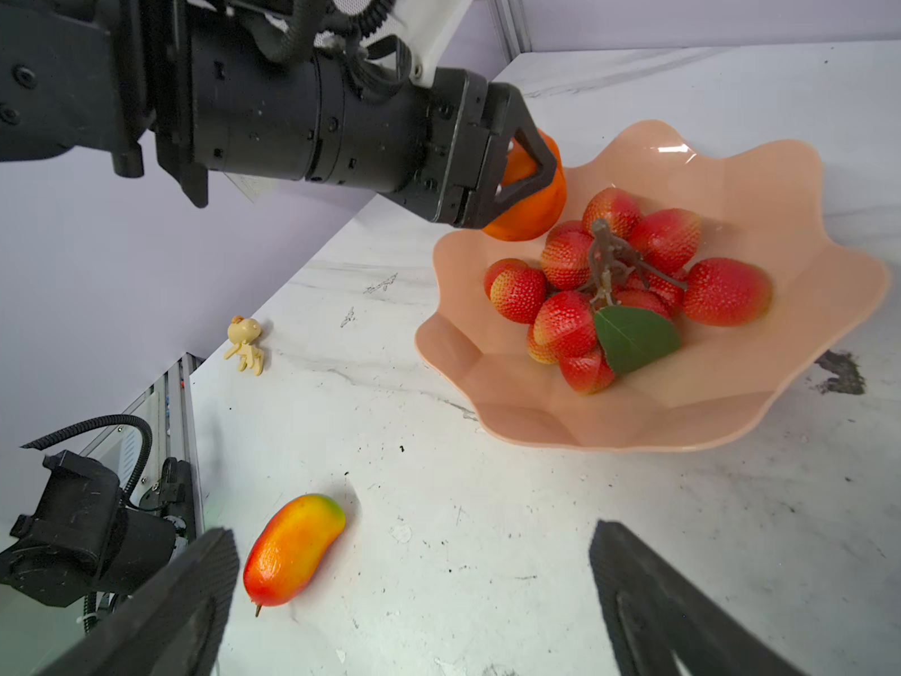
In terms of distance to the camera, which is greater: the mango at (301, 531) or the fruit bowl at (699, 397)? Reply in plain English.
Checking the mango at (301, 531) against the fruit bowl at (699, 397), the farther from the camera turns out to be the mango.
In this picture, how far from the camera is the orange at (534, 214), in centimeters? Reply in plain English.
The camera sees the orange at (534, 214) at a depth of 26.1 cm.
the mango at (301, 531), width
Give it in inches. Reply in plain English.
Measured across, the mango at (301, 531) comes to 1.9 in.
